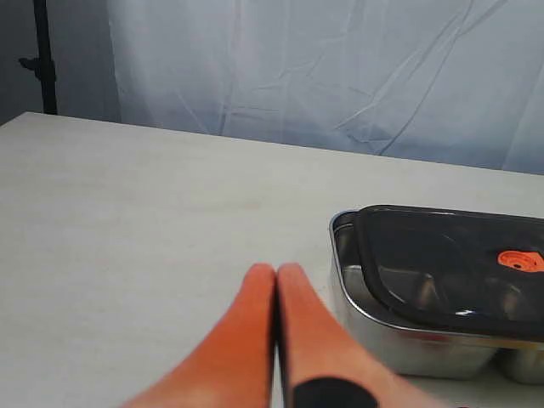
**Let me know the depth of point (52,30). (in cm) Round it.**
70 centimetres.

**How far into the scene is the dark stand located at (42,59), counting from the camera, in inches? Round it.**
About 27 inches.

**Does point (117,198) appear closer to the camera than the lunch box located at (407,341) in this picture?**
nope

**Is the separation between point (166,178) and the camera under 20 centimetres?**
nope

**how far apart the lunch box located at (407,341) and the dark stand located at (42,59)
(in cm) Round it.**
Around 70 centimetres, point to point.

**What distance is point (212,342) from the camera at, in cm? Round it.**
Roughly 8 centimetres from the viewpoint.

